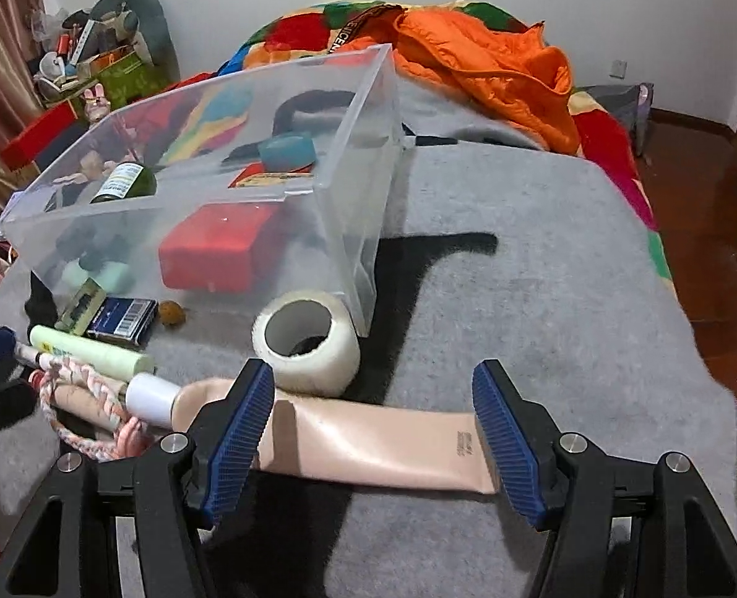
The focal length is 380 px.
**Question:** camera to the grey blanket at pixel <533, 308> longer than camera to the spot at <194, 109>? (Y/N)
**Answer:** N

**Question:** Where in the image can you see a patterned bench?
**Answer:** The camera can't see the patterned bench from here.

**Question:** Where in the image do you see a green bottle, and how far from the camera (in inches)?
**Answer:** <124, 184>, 8.8 inches

**Question:** How far from the camera would you say the spot at <63, 397> is?
**Answer:** It's roughly 5.4 inches from the lens.

